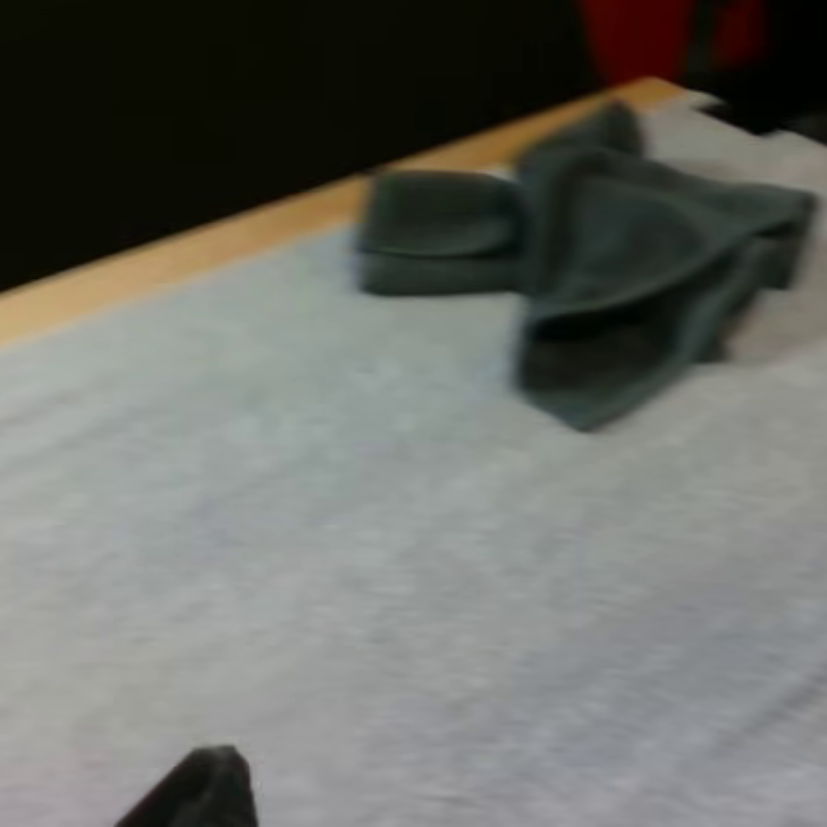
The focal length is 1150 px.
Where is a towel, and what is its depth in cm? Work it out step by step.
Pixel: (637, 259)
Edge pixels: (401, 172), (732, 329)
Apparent size = √((732 − 401)² + (329 − 172)²) = 366 px
Real size ≈ 20.2 cm
Distance = focal length × real size / apparent size = 1150 × 20.2 / 366 = 63.5 cm
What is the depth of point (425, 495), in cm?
49.4
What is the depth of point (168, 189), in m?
0.826
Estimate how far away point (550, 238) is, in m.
0.604
